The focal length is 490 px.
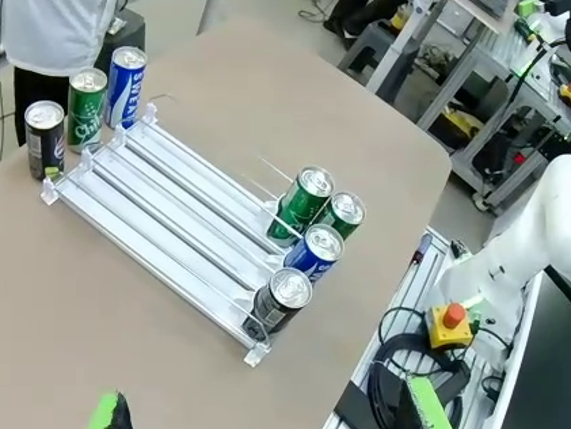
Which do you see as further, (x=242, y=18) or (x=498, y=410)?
(x=242, y=18)

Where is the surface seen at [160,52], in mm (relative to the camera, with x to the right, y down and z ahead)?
(-618, -841, 2373)

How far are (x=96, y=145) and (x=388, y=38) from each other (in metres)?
1.91

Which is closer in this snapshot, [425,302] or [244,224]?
[244,224]

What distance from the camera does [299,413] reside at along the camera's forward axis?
0.61m

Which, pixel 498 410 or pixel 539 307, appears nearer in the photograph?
pixel 498 410

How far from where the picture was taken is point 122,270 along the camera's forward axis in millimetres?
624

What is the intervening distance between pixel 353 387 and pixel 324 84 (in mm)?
622

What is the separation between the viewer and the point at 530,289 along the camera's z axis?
1088mm

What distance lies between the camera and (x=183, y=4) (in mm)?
2725

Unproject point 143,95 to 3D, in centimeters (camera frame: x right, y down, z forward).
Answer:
(-24.4, -21.1, 81.9)

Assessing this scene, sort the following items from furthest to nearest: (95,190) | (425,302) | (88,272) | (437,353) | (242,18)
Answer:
(242,18) → (425,302) → (437,353) → (95,190) → (88,272)

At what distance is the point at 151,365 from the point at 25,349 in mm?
158

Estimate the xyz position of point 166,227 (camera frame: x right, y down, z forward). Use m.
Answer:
(-0.168, 0.017, 0.682)

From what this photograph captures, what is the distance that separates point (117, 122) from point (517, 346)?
910 millimetres

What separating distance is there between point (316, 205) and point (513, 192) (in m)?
2.11

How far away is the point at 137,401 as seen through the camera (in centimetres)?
53.7

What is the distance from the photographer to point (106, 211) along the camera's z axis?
2.159 ft

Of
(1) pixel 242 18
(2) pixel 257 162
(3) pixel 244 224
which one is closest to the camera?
(3) pixel 244 224

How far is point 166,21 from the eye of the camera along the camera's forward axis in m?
2.56

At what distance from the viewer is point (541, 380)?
3.008 ft

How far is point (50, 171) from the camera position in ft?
2.10

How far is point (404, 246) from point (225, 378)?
0.41 m
